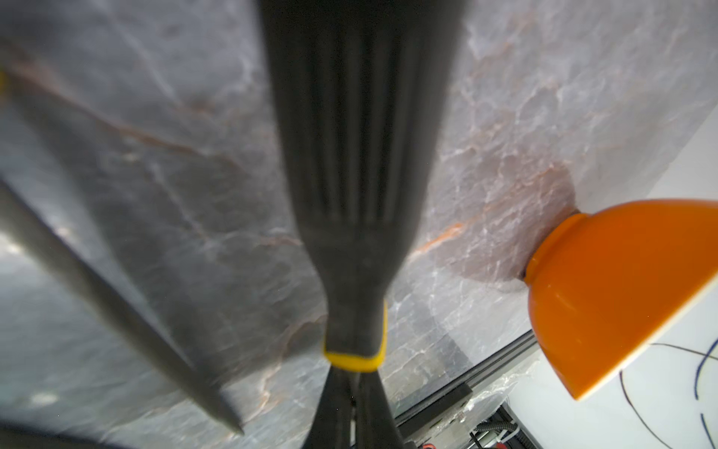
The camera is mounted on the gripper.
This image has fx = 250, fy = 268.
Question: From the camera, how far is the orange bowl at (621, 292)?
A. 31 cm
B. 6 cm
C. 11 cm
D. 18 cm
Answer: C

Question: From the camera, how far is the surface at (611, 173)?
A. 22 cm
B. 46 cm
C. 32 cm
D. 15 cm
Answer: D

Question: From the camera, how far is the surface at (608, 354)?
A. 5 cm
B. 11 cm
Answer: B

